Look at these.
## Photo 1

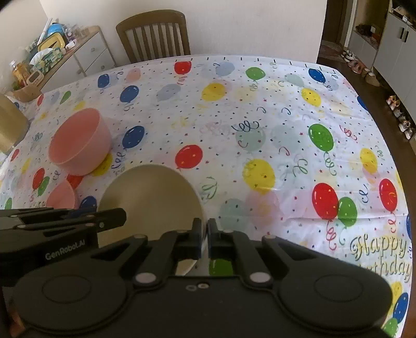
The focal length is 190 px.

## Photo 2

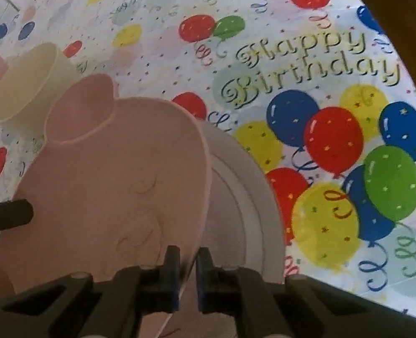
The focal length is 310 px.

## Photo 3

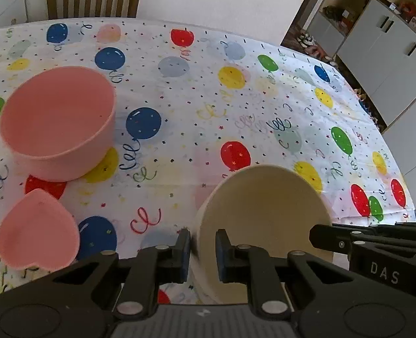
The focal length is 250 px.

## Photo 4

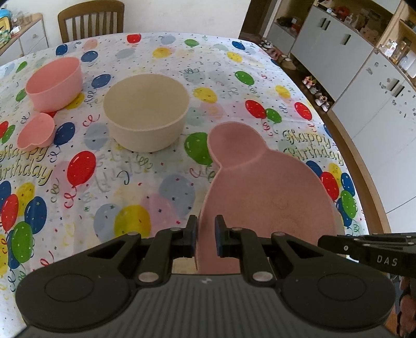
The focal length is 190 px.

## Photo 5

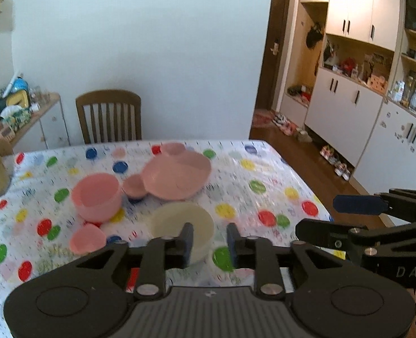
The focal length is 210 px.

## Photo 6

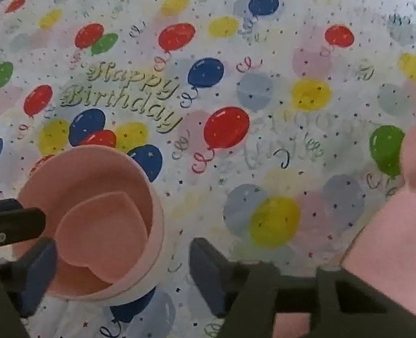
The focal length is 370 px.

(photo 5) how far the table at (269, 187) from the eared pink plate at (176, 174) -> roughly 24.7 centimetres
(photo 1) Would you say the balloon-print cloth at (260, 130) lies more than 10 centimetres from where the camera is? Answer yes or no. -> Yes
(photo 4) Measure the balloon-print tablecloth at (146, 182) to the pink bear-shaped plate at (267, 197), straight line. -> Straight line: 14.4 centimetres.
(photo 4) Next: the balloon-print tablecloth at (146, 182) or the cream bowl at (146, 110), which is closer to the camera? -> The balloon-print tablecloth.
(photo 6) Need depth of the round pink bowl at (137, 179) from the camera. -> Estimated at 25.9 centimetres.
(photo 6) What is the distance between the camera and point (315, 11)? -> Roughly 43.0 centimetres.
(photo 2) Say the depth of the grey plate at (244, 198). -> Estimated at 18.6 centimetres.
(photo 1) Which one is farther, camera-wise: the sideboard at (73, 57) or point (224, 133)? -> My answer is the sideboard at (73, 57).
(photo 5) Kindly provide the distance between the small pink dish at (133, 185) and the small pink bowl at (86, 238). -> It comes to 17.0 centimetres.
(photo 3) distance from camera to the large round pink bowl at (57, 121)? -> I'd say 21.2 centimetres.
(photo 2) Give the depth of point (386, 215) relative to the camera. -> Looks like 17.9 centimetres.
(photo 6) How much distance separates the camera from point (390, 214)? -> Maybe 25.2 centimetres.
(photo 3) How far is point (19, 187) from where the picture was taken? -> It's about 18.3 centimetres away.
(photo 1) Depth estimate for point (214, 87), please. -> 33.1 centimetres, roughly.
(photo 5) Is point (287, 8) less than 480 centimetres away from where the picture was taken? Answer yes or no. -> Yes
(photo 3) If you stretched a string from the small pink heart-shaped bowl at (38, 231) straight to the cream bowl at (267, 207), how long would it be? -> I'd say 18.7 centimetres.
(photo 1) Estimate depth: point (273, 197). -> About 22.2 centimetres from the camera.
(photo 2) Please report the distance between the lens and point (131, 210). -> That's 18.5 centimetres.
